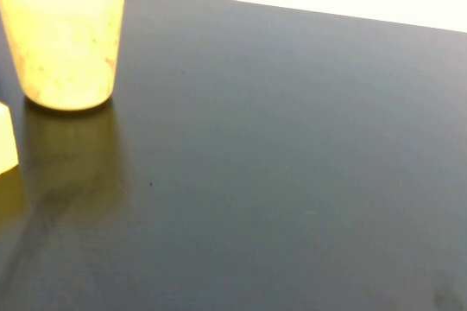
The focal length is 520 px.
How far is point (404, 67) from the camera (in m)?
0.477
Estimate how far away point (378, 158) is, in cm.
34.8
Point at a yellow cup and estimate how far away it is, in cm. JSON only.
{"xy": [63, 41], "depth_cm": 32.1}
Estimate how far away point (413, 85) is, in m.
0.449
